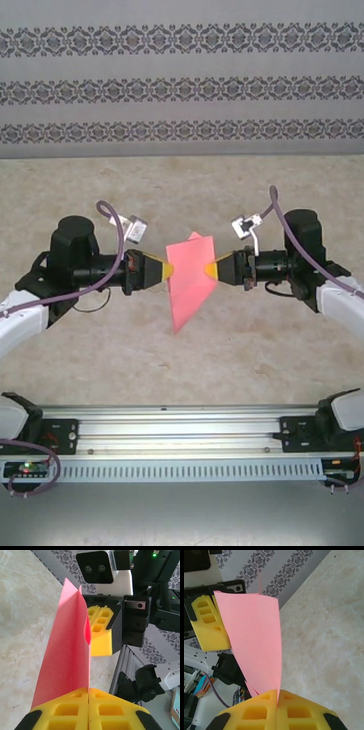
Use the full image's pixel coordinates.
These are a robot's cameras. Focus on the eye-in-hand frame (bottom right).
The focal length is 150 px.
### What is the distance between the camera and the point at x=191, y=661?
Looks like 0.425m.

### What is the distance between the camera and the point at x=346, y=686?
Looks like 0.270m.

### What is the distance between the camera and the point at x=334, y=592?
Looks like 0.446m.

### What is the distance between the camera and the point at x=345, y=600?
Looks like 0.393m.

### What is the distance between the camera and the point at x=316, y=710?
Looks like 0.065m.

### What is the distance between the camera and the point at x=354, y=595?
Looks like 0.378m.

